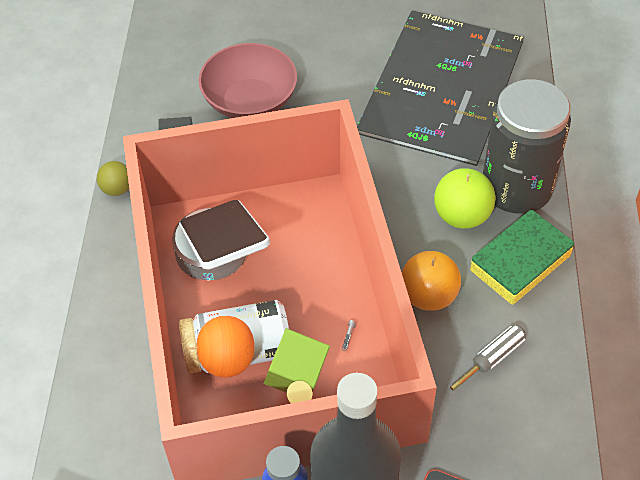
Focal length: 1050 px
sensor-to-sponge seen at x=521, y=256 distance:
118.7 centimetres
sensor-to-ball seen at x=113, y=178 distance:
124.9 centimetres
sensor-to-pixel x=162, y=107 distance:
136.7 centimetres
